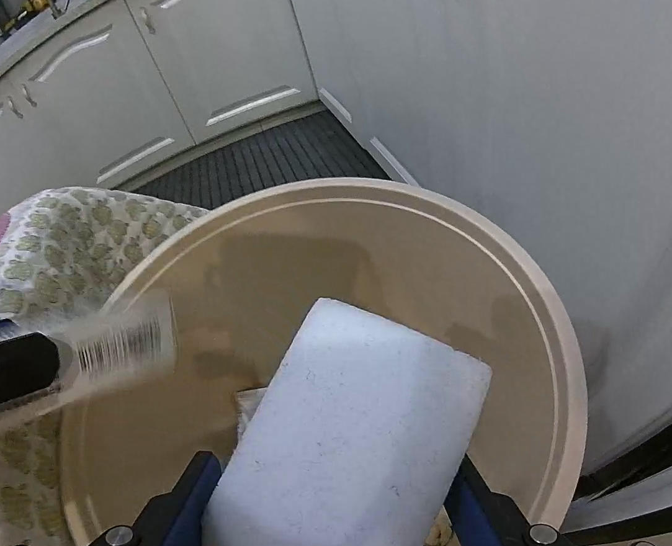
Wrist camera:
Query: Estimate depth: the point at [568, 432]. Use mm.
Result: 116 mm
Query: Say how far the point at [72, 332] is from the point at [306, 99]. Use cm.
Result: 134.7 cm
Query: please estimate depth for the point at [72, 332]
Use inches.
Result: 4.4 in
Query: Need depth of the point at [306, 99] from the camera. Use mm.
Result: 1290 mm
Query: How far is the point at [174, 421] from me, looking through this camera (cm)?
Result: 25.4 cm
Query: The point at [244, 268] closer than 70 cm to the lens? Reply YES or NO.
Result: YES
